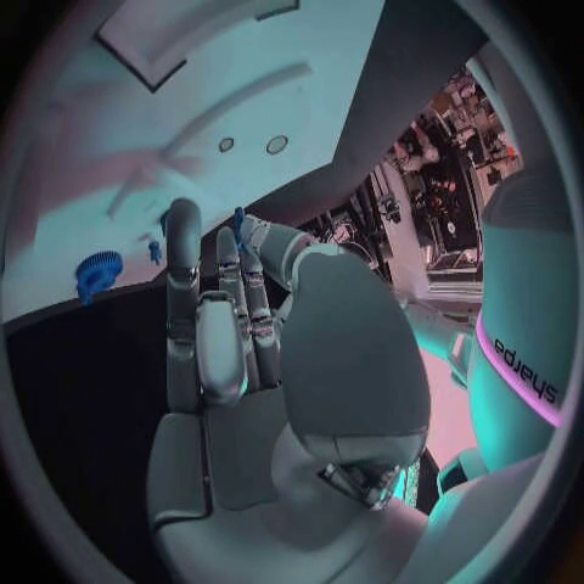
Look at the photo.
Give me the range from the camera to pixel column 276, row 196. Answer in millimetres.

The camera is 268 mm from pixel column 276, row 196.

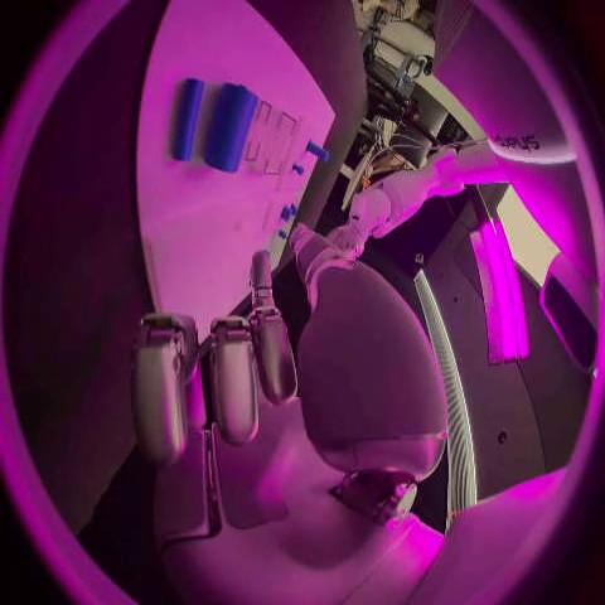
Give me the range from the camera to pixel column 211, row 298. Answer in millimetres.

The camera is 261 mm from pixel column 211, row 298.

